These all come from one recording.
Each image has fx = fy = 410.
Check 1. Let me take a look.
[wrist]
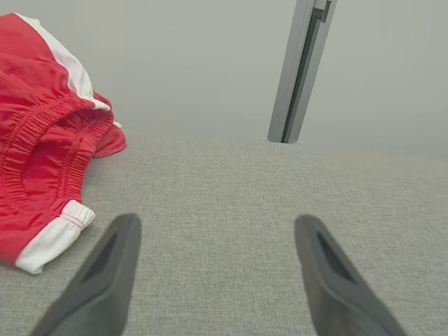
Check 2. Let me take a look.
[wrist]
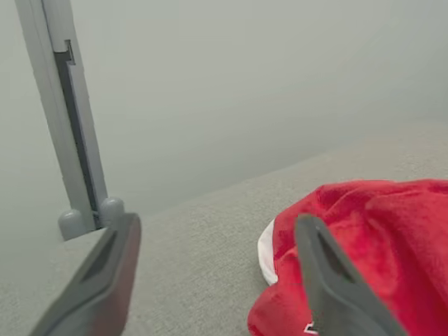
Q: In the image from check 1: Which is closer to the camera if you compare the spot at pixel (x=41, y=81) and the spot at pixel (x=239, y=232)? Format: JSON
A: {"estimate": "spot at pixel (x=239, y=232)"}
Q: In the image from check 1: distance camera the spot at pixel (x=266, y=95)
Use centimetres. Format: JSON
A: {"estimate_cm": 75.9}
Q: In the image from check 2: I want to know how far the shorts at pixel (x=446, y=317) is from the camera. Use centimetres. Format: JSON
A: {"estimate_cm": 18.9}
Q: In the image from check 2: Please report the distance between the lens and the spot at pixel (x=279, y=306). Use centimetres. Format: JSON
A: {"estimate_cm": 21.9}
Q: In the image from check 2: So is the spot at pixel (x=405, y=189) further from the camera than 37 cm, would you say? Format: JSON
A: {"estimate": false}
